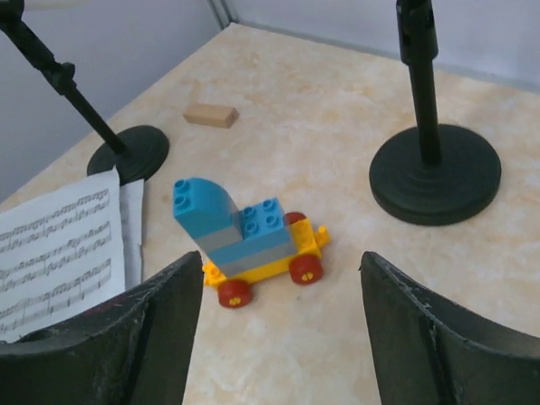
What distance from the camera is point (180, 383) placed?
11.8cm

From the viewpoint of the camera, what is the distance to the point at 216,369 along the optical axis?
1.017 feet

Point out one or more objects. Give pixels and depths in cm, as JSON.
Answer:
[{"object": "holder", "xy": [434, 173], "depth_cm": 33.1}, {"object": "blue-and-orange toy car", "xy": [248, 242], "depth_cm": 29.6}]

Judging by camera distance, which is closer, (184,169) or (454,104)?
(454,104)

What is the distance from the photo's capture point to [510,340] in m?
0.069

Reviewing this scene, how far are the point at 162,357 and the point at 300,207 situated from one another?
289 mm

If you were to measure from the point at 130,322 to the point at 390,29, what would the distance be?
1.654 feet

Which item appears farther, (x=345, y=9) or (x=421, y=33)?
(x=345, y=9)

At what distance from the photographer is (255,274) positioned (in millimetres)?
328

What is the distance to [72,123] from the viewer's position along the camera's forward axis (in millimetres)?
640

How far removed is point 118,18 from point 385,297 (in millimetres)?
653

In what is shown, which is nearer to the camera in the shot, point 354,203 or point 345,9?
point 354,203

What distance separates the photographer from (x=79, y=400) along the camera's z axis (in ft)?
0.206

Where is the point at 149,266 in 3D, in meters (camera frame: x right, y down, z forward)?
(-0.120, 0.065, 0.401)

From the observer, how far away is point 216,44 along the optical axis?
2.162 feet

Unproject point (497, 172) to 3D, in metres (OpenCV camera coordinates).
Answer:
(0.191, -0.025, 0.317)

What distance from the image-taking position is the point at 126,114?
0.612 m

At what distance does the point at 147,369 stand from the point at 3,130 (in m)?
0.623
